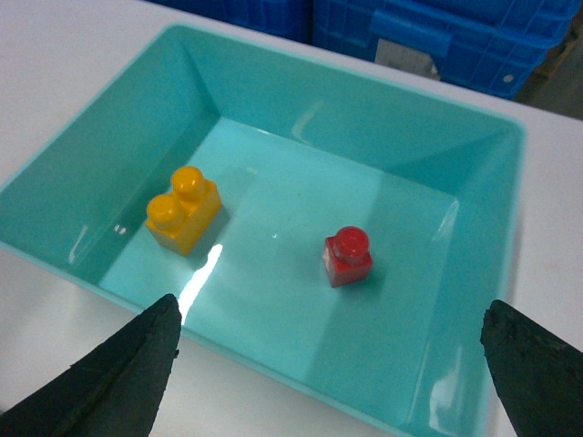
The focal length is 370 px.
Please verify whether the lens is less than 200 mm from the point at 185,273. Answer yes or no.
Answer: no
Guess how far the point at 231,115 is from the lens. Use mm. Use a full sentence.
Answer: From the viewpoint of this photo, the point at 231,115 is 393 mm away.
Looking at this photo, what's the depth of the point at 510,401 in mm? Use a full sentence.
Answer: The point at 510,401 is at a depth of 85 mm.
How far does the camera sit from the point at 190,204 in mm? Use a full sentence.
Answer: From the viewpoint of this photo, the point at 190,204 is 300 mm away.
